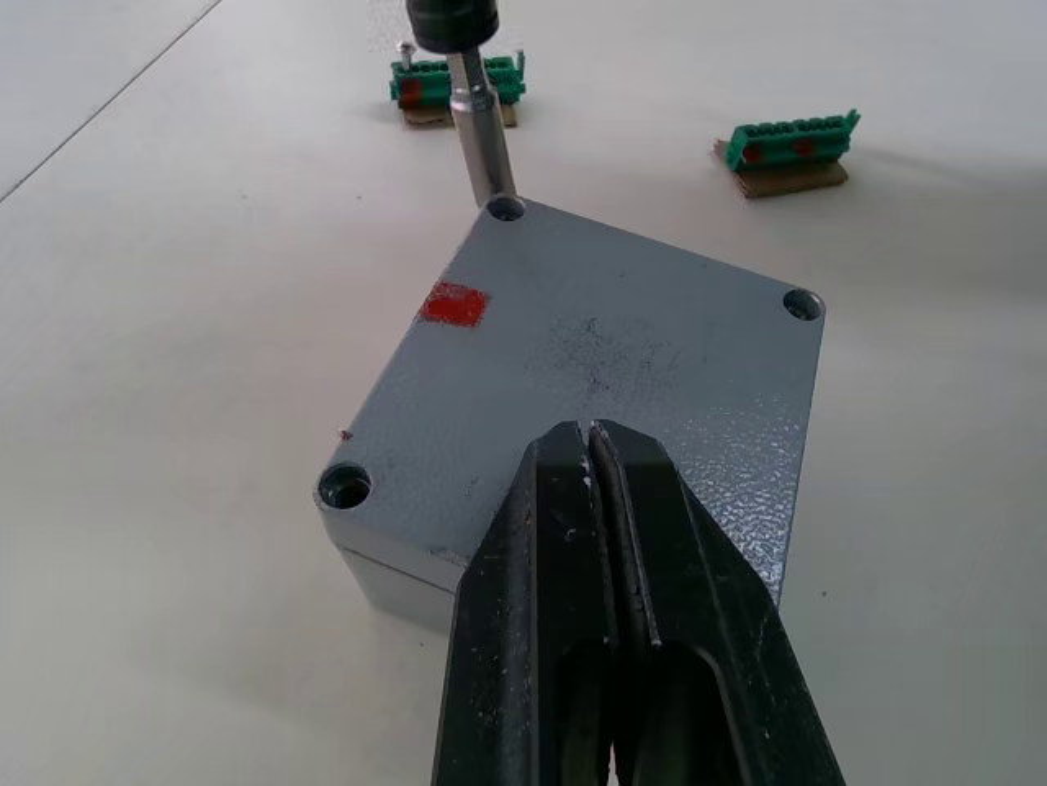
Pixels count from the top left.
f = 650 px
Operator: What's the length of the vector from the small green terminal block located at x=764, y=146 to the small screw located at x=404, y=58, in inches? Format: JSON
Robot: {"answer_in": 5.5}
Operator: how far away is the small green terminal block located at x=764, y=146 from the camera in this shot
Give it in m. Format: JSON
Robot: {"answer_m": 0.232}
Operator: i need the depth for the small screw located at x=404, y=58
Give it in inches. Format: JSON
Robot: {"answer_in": 9.6}
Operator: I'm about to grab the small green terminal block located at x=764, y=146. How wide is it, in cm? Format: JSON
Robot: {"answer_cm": 1.5}
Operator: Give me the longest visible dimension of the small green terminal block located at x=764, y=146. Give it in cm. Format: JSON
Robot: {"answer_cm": 4.4}
